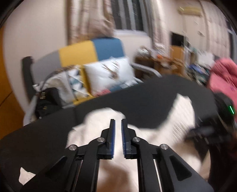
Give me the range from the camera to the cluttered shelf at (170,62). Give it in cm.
111.1

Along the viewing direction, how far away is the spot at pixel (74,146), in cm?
6.9

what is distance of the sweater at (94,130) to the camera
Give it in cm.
21.2

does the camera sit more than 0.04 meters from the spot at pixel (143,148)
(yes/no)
Yes.

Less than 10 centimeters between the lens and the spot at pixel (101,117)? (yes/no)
No.

